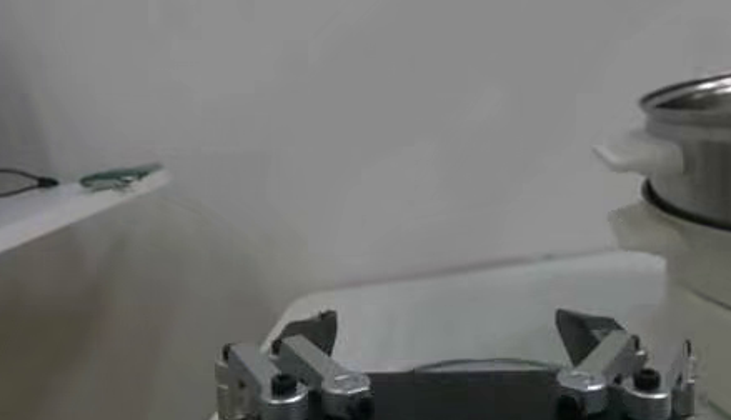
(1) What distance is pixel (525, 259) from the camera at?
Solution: 0.715 meters
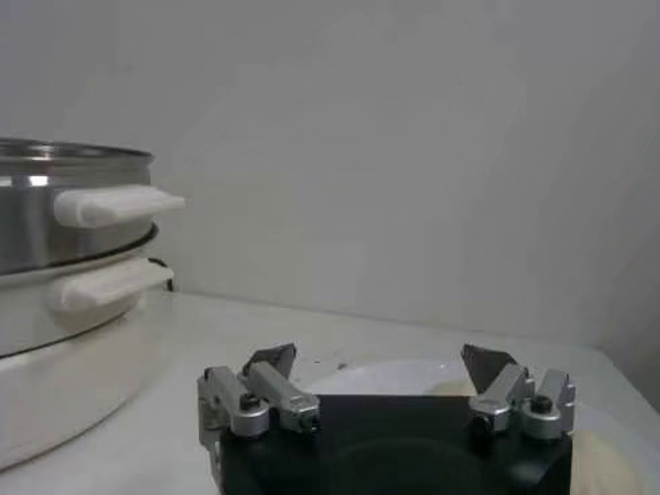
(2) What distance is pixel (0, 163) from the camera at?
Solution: 0.275 meters
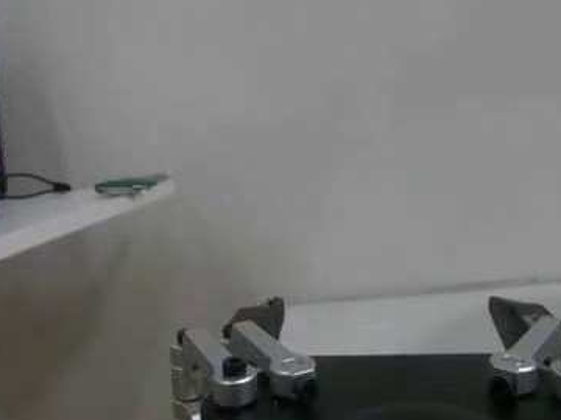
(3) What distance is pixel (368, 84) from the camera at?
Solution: 0.660 meters
